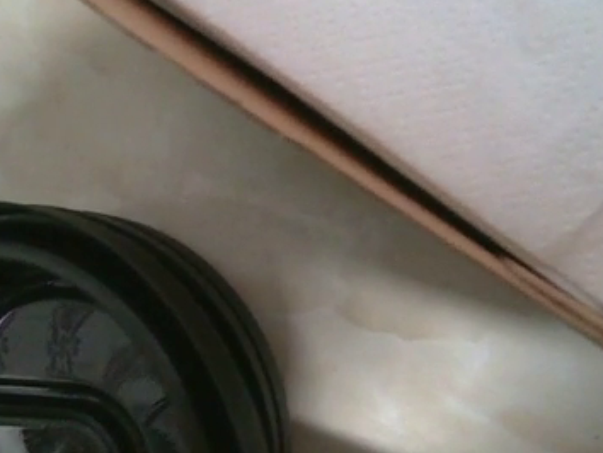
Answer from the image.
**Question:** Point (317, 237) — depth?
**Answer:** 13.7 centimetres

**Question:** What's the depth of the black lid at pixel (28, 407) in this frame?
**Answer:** 11.3 centimetres

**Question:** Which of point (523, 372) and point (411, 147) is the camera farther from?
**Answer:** point (523, 372)

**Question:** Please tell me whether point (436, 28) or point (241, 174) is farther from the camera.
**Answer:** point (241, 174)

